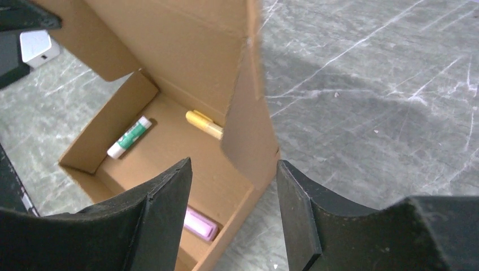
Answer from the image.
Query: The pink highlighter near (198,224): how far in front of the fingers, along the direction the hand points?
A. 32 millimeters
B. 16 millimeters
C. 66 millimeters
D. 134 millimeters
Result: A.
Query: L/R offset to the box near (182,42) from the tips?
A. right: 50 millimeters
B. left: 50 millimeters
Result: B.
Query: Identify whether the pink highlighter near (198,224) is left or right of the gripper in the image.
A. left
B. right
Result: A.
Query: How far are the fingers' ends from the yellow highlighter near (196,118)?
A. 98 millimeters
B. 240 millimeters
C. 153 millimeters
D. 63 millimeters
Result: B.
